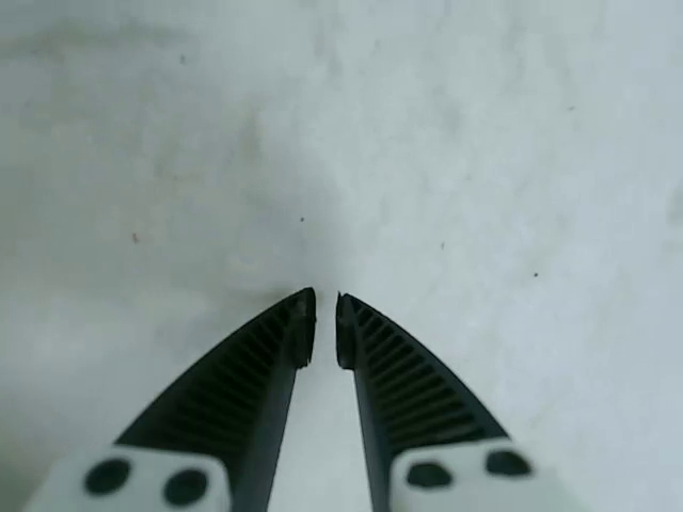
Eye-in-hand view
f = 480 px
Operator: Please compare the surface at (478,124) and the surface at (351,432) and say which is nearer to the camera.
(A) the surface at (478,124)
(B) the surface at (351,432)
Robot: A
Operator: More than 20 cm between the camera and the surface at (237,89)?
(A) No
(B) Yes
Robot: A
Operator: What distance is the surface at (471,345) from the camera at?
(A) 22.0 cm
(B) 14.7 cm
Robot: B
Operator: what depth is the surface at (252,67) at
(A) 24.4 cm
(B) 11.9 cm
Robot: B
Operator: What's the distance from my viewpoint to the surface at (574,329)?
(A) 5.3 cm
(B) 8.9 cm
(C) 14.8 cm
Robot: C
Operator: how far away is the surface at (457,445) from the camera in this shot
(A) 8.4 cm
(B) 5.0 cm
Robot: A
